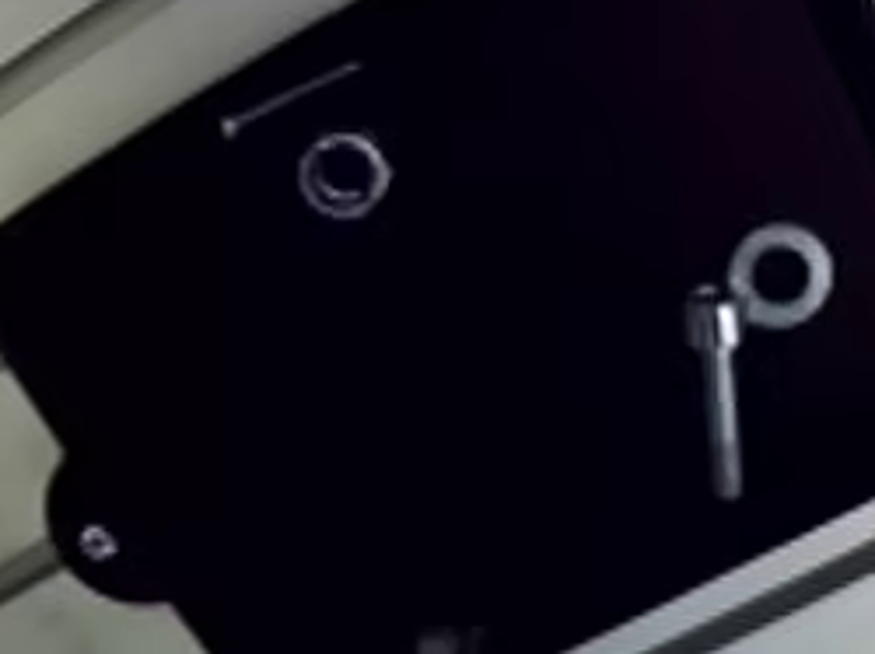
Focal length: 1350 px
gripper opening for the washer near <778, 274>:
2.3 centimeters
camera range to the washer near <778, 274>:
29.0 centimeters
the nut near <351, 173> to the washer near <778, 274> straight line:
9.5 centimeters
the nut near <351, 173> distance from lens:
27.3 centimeters
